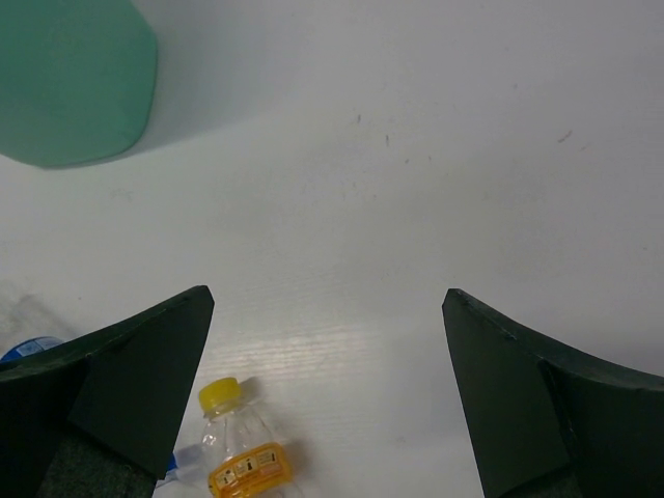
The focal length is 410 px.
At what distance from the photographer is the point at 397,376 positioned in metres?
0.314

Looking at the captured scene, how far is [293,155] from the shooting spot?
38.9 centimetres

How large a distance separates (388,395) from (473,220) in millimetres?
155

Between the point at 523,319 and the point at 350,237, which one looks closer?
the point at 523,319

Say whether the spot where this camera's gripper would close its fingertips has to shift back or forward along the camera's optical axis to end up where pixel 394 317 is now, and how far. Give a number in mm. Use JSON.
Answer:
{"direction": "forward", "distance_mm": 177}

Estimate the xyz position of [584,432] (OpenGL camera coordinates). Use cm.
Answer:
(3.8, -2.9, -6.2)

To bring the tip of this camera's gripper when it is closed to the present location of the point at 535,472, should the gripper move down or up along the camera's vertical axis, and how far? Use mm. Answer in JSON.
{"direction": "down", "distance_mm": 26}

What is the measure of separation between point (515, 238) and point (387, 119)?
15.5 cm

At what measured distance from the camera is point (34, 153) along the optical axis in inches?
16.19

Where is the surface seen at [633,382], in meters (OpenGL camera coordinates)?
(0.047, -0.022, -0.064)

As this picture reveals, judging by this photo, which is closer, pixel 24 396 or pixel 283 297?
pixel 24 396

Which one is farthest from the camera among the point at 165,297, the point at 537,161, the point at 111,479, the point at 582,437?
the point at 165,297

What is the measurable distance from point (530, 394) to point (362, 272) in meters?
0.262

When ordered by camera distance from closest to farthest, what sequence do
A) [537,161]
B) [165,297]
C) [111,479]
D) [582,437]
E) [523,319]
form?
[582,437] < [111,479] < [523,319] < [537,161] < [165,297]

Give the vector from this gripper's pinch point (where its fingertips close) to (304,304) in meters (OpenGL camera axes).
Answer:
(-0.025, -0.031, -0.198)

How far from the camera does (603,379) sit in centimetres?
6.8

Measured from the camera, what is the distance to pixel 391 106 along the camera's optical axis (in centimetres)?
37.8

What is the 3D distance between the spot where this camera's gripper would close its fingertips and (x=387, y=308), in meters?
0.188

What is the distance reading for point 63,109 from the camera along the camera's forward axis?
1.189 feet

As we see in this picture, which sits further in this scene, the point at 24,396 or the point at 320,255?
the point at 320,255

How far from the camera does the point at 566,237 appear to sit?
311 mm

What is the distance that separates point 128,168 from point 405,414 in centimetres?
37.0

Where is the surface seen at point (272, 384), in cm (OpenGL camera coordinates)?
(-5.7, -11.4, -33.5)

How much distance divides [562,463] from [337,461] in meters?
0.272

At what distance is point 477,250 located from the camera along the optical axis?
1.065 feet

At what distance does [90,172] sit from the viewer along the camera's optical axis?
445 mm

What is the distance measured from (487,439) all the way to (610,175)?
0.958 feet
